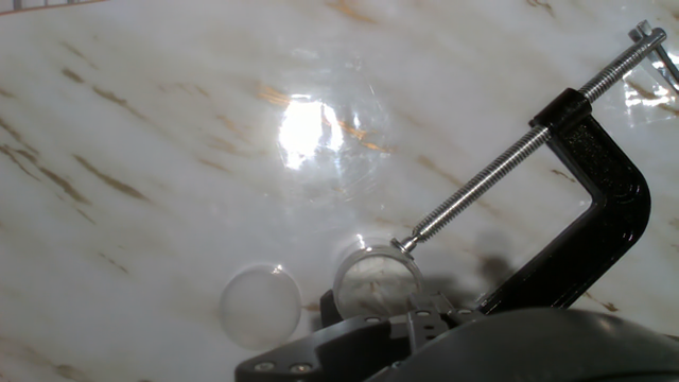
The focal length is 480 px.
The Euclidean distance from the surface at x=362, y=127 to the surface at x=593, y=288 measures 24 centimeters.
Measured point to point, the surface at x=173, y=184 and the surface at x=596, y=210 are 36 centimeters apart.
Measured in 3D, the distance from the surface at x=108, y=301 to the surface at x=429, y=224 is 27 centimeters.
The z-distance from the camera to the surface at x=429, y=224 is 40 centimeters.
